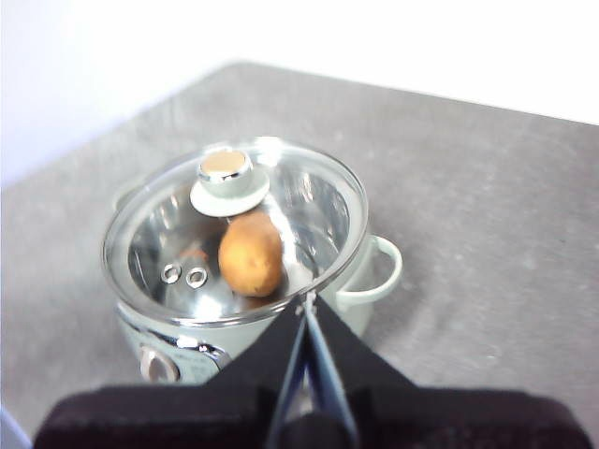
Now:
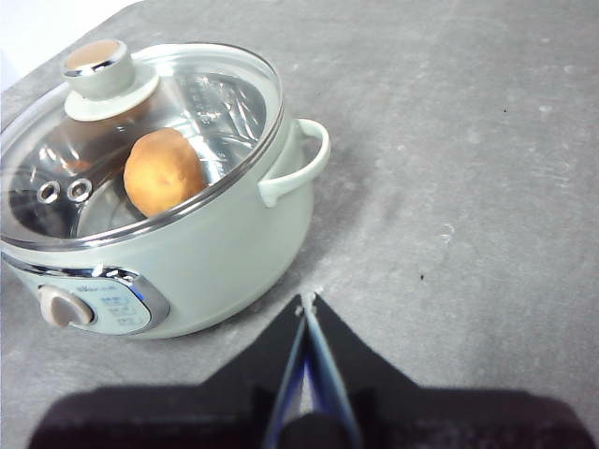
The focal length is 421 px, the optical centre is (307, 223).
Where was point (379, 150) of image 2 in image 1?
[438, 255]
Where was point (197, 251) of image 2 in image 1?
hidden
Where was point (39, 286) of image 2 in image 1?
[141, 344]
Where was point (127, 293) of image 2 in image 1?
[213, 366]
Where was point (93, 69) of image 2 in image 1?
[222, 178]
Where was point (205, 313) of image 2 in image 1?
hidden
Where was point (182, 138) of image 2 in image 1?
[270, 225]
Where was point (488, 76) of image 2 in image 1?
[551, 201]
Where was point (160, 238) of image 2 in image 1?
[251, 329]
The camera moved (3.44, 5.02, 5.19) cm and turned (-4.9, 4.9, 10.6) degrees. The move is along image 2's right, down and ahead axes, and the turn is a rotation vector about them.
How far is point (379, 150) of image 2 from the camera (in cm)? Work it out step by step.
Match in image 1: (438, 255)
Lens distortion: small
Corrected for the turn = (438, 255) rotated by (4.9, -4.9, -10.6) degrees = (400, 198)
Shift in y = 198 − 150 = 48 px
Pixels from centre = 198 − 223 = -25 px
Depth = (focal length × move down − pixels from centre × move ahead) / shift = (421 × 5.02 − (-25) × 5.19) / 48 = (2113.42 − (-129.75)) / 48 = 2243.17 / 48 = 46.7 cm
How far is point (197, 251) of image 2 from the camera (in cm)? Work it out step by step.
Match in image 1: hidden, so can't triangulate
Depth ≈ 27.3 cm
